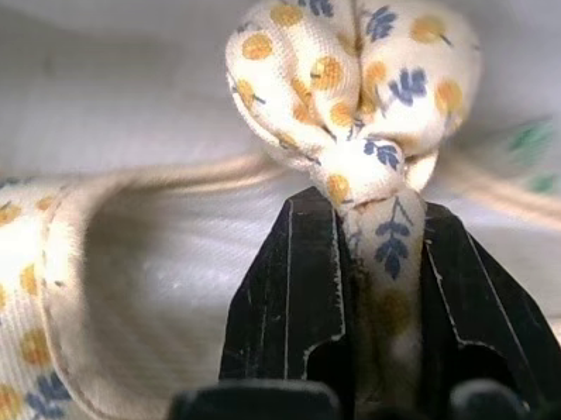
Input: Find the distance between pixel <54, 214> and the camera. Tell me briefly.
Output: 0.101 m.
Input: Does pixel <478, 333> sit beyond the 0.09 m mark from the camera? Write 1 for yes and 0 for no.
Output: 0
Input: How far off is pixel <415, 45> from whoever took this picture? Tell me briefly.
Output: Roughly 0.092 m.
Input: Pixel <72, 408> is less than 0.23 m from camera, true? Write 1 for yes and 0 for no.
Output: 1
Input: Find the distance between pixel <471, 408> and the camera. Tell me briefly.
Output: Pixel <471, 408> sits about 0.061 m away.
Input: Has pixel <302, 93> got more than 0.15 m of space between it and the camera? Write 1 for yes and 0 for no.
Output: 0
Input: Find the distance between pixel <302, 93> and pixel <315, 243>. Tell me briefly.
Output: Just about 0.027 m.
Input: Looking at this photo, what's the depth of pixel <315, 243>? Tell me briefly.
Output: Maybe 0.078 m.
